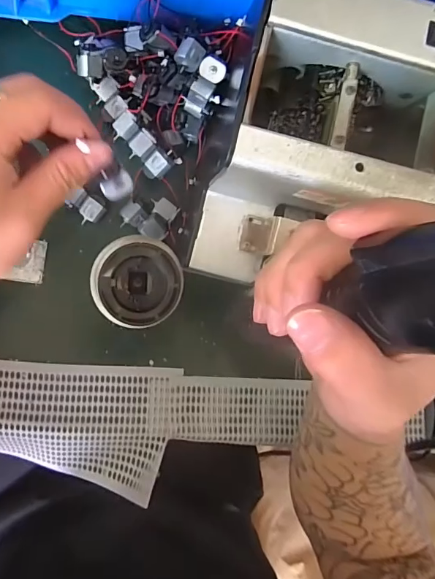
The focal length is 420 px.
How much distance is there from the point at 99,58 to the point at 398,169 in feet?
0.741

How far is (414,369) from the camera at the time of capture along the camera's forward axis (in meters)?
0.185

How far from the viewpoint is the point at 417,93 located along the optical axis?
0.270 meters

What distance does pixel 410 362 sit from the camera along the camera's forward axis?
0.183 meters

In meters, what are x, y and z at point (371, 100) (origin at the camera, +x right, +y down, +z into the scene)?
(0.103, -0.135, 0.295)

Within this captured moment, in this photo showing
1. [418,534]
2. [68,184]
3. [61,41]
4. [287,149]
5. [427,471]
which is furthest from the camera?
[427,471]

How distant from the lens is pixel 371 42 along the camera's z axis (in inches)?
9.07

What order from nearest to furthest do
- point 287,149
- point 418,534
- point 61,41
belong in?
point 287,149 < point 61,41 < point 418,534

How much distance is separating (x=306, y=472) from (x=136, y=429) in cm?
13.4

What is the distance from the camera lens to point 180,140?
0.339 metres

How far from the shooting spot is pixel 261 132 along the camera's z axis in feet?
0.721

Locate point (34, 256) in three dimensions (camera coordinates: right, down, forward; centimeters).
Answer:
(-15.3, -3.0, 33.0)

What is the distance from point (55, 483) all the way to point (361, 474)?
0.854 ft

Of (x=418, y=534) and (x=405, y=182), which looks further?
(x=418, y=534)

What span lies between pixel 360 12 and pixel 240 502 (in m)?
0.474

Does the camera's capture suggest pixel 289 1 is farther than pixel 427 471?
No

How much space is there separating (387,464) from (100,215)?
0.259 m

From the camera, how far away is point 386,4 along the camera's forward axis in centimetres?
23.2

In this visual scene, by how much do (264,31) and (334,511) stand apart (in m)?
0.321

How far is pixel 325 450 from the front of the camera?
29.8 cm

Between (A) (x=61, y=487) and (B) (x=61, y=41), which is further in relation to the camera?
(A) (x=61, y=487)

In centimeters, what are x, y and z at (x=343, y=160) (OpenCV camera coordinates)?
(6.5, -7.2, 23.2)

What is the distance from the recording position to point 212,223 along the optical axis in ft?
0.939
